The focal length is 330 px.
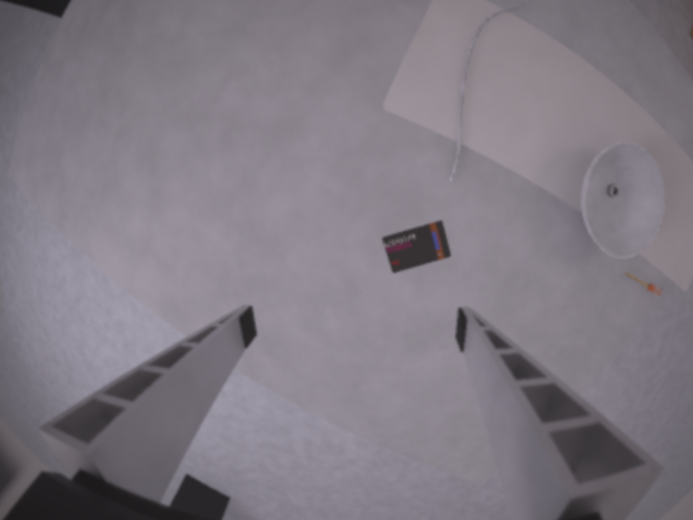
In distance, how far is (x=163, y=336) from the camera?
1.342 metres

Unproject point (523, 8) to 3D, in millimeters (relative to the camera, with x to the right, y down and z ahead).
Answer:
(240, -372, 329)

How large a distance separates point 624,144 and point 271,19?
1.701 ft

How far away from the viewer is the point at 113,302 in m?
1.328

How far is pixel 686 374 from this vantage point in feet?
3.779

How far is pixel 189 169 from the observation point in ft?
1.448

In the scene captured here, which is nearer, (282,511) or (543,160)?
(543,160)

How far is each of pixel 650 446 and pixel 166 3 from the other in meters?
3.134

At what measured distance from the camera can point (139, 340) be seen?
4.492ft

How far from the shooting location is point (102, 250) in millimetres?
494

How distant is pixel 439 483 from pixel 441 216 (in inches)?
66.54

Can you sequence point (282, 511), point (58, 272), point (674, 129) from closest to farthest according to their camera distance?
point (674, 129) → point (58, 272) → point (282, 511)

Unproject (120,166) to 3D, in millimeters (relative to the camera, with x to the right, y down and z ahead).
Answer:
(-380, -159, 449)

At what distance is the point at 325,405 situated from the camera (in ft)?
1.740

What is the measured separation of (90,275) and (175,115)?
4.515ft

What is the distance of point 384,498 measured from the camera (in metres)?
1.527

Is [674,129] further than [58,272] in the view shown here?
No
